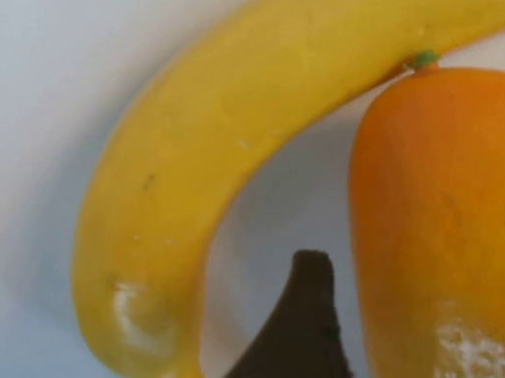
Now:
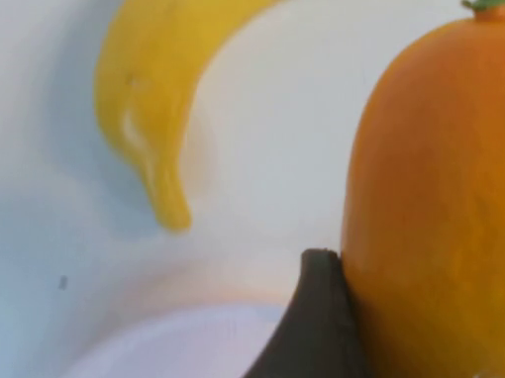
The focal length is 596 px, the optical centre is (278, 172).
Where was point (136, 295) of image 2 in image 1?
out of view
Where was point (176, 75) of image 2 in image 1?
[169, 264]
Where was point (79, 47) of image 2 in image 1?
[55, 229]
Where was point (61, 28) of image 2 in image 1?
[30, 211]
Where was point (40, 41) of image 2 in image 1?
[8, 230]
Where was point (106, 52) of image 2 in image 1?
[75, 252]
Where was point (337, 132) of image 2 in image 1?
hidden
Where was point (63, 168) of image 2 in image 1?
[65, 374]
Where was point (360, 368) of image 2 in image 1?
on the gripper
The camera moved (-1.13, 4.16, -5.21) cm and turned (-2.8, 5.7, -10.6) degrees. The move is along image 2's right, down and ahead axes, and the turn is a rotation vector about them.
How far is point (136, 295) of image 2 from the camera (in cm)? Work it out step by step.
Same point in image 1: out of view, so can't triangulate
Estimated depth ~ 25.1 cm
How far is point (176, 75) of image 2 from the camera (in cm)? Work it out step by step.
Same point in image 1: (169, 264)
Lens distortion: small
With the camera's turn undone = (169, 264) rotated by (2.8, -5.7, 10.6) degrees = (95, 209)
Shift in y = 209 - 75 = 134 px
Pixels from centre = 209 - 172 = 37 px
Depth = (focal length * move down - pixels from centre * move ahead) / shift = (596 * 4.16 - 37 * (-5.21)) / 134 = (2479.36 - (-192.77)) / 134 = 2672.13 / 134 = 19.9 cm
